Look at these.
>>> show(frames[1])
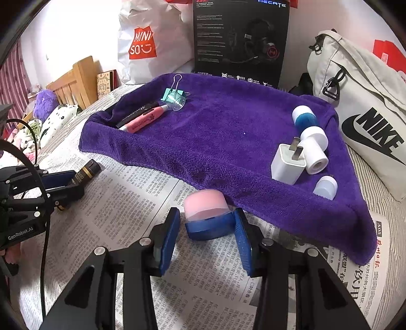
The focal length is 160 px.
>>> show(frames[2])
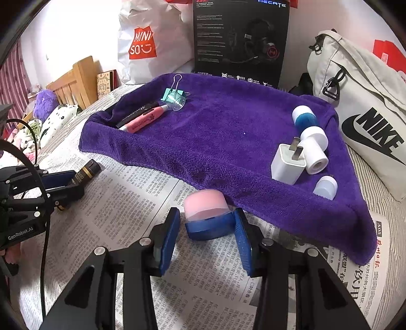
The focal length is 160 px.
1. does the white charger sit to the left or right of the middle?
right
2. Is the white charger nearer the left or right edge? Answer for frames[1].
right
